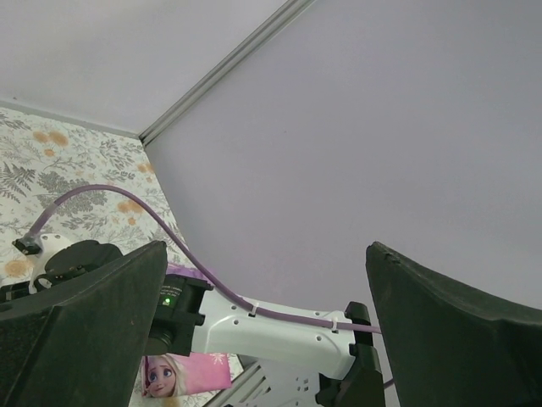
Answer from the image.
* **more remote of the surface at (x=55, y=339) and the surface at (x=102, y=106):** the surface at (x=102, y=106)
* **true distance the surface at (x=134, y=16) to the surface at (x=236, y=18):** 250 mm
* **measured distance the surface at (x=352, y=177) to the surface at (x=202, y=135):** 445 mm
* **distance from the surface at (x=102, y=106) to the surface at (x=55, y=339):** 881 mm
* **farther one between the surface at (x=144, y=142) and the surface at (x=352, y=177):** the surface at (x=144, y=142)
